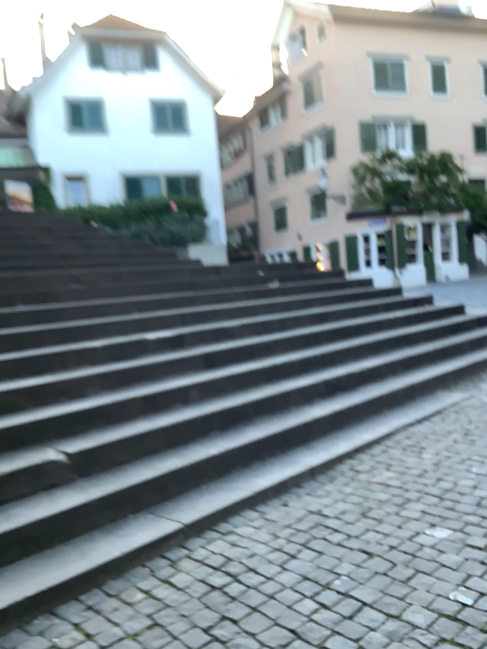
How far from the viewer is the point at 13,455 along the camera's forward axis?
3189 mm

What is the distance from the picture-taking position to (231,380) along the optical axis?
4.73m

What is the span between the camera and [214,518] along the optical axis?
10.1ft

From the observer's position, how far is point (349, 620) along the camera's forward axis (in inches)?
87.3

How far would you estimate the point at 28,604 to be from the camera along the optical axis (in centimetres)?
235

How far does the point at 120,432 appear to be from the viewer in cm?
360

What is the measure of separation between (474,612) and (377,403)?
276 cm

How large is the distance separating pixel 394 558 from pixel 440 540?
271 millimetres

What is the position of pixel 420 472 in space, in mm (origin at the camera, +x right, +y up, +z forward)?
(1021, -856, 3601)

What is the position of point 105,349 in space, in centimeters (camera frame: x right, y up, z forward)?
(-106, -19, 474)

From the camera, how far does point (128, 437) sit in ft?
11.9

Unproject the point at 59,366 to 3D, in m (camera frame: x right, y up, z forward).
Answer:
(-1.26, -0.29, 4.22)

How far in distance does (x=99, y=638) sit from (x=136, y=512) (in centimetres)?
90

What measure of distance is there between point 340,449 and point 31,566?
2.09 m

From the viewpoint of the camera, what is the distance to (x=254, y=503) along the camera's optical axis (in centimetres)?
328

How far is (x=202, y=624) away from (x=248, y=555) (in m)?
0.51

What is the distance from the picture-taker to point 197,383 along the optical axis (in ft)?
14.8

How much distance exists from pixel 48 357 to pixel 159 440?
112cm
